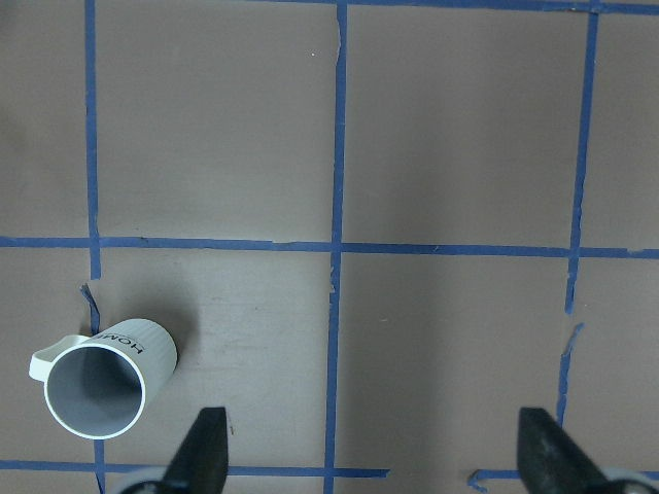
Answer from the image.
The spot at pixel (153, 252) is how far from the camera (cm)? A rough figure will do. That's 48 cm.
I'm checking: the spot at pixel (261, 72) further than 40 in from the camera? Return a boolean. False
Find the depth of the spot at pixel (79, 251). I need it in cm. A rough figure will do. The spot at pixel (79, 251) sits about 48 cm away.
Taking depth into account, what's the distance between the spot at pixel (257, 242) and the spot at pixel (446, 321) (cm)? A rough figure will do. Around 21 cm, point to point.
